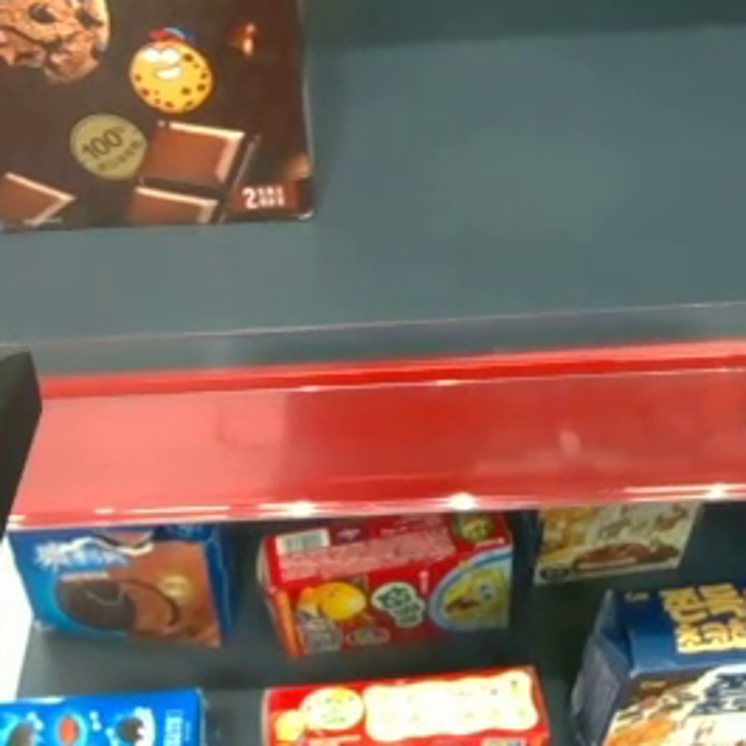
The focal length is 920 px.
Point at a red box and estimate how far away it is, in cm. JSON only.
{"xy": [373, 581], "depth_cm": 52.5}
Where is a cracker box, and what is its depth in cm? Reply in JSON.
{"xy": [437, 736], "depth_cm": 45.8}
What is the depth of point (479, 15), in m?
0.346
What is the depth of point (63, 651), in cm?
57.4
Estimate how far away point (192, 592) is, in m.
0.544
